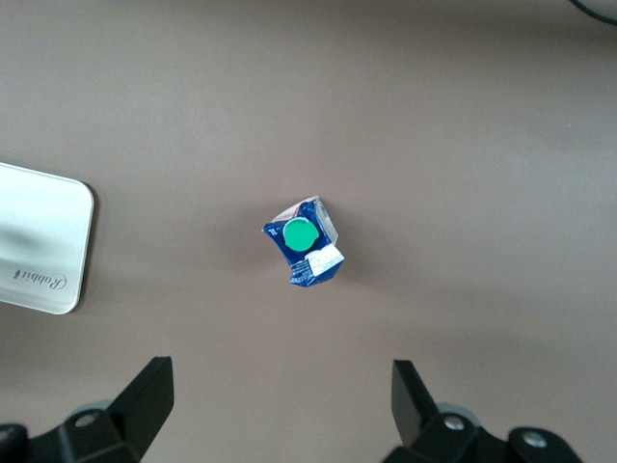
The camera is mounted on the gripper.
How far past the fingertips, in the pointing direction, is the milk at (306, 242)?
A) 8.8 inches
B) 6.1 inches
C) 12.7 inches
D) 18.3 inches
A
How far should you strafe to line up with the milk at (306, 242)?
0.3 inches right
